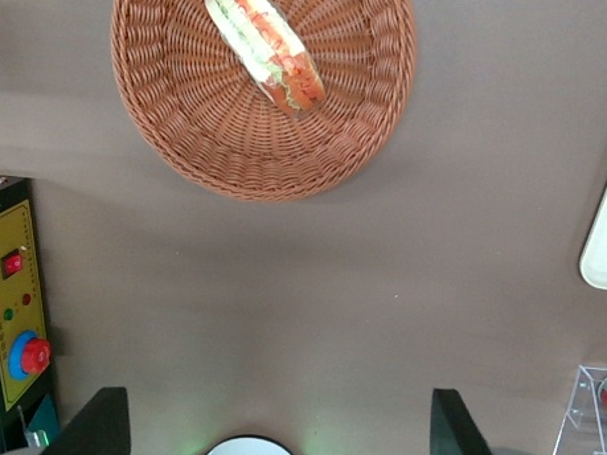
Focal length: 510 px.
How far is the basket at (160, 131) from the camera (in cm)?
49.3
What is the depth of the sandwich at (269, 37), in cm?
43.4
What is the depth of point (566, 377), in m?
0.674
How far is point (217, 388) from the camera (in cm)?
69.8
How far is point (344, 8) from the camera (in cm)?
51.5
